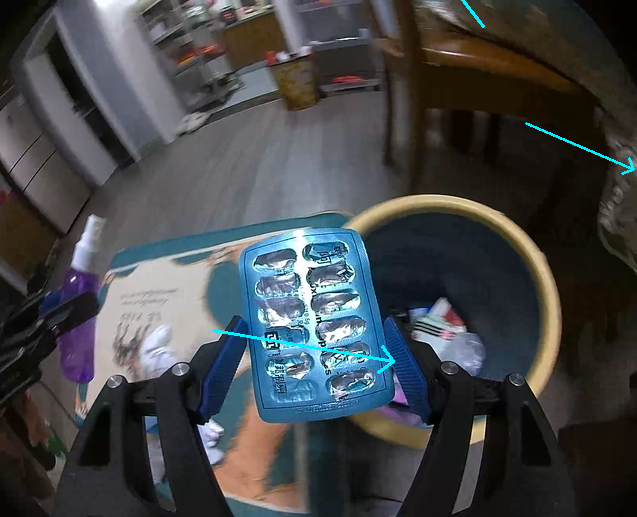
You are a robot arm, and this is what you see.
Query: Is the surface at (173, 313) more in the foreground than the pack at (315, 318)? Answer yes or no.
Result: No
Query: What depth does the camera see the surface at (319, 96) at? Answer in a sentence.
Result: The camera is 109.5 cm from the surface at (319, 96).
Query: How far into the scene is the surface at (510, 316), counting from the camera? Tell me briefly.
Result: 23.1 cm, roughly.
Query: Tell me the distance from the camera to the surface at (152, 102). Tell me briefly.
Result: Maybe 121.6 cm.
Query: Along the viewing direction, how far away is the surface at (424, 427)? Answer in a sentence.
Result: The surface at (424, 427) sits about 14.3 cm away.
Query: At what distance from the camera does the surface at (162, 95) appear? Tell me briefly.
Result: Looks like 130.1 cm.
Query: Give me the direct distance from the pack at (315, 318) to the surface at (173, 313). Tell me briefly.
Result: About 27.8 cm.
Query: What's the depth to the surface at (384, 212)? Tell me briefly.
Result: About 25.9 cm.
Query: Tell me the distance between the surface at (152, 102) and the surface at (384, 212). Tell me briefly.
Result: Just about 194.4 cm.
